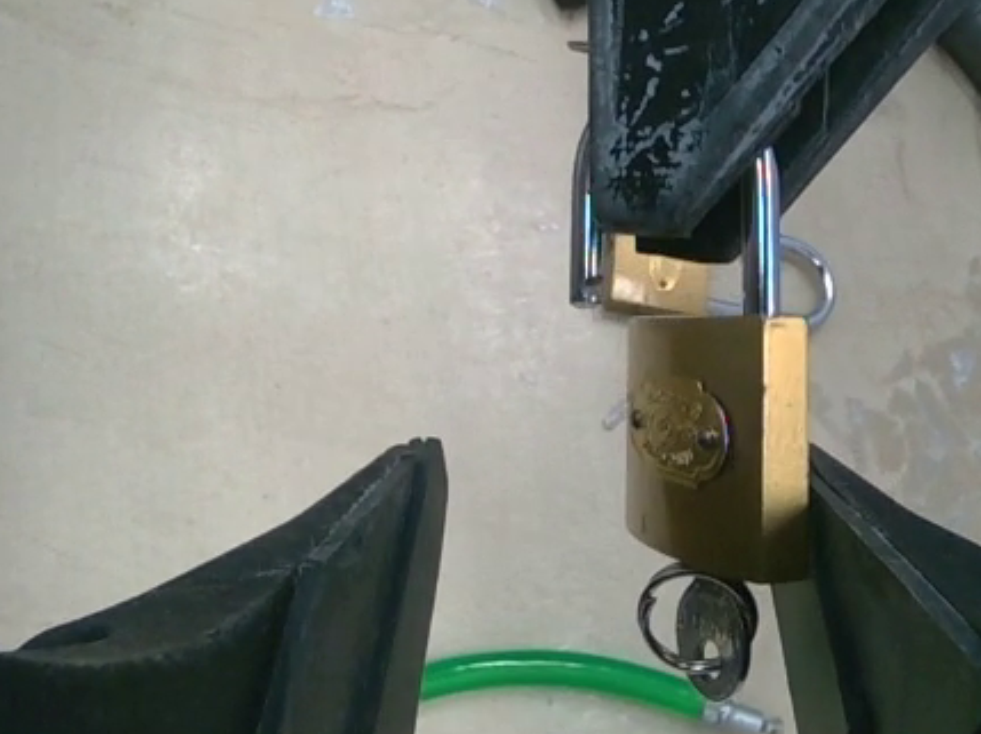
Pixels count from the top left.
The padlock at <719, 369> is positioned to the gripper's right.
